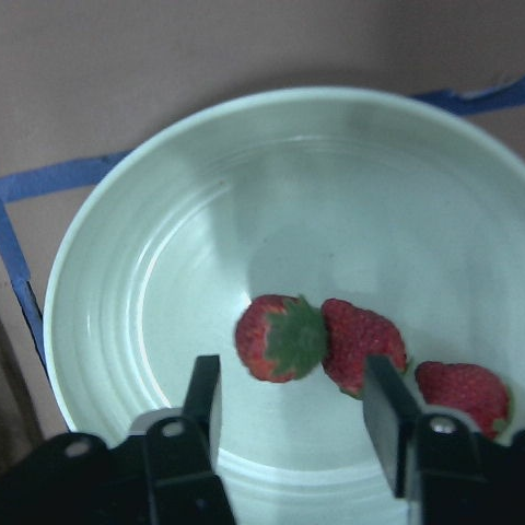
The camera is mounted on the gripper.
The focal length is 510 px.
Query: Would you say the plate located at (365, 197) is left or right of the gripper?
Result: right
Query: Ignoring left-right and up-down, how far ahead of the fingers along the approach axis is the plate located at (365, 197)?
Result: 1.3 inches
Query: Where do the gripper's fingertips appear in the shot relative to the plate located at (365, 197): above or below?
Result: below
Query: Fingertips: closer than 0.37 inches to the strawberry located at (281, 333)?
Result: no
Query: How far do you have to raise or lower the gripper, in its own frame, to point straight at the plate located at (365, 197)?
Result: 2.2 inches up
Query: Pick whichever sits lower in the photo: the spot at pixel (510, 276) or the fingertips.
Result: the fingertips
